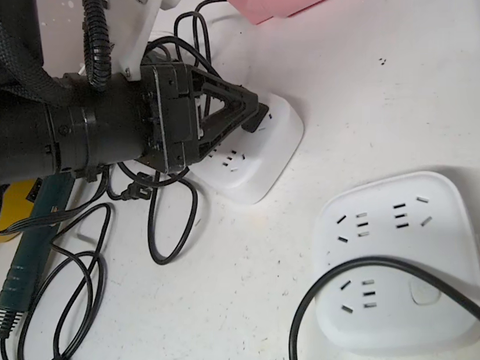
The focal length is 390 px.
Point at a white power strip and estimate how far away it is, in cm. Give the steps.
Position in the image: (241, 169)
Endpoints: (218, 191), (295, 112)
Span in pixels = sqrt((295 - 218)^2 + (191 - 112)^2) = 110 px
Actual span ≈ 9.4 cm
Distance = focal length * actual span / span in pixels = 390 * 9.4 / 110 = 33.3 cm
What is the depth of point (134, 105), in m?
0.257
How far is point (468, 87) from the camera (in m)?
0.297
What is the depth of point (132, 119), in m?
0.255
